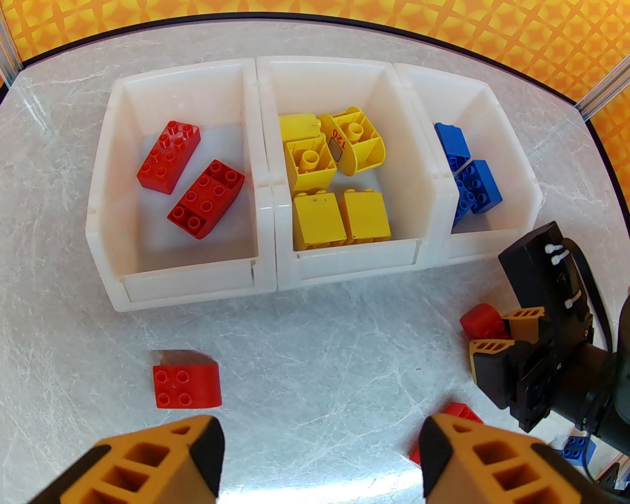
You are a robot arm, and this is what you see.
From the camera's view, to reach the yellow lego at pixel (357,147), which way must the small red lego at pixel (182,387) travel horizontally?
Right
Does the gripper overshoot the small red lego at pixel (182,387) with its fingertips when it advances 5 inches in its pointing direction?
Yes
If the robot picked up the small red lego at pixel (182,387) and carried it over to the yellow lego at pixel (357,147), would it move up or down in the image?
Up
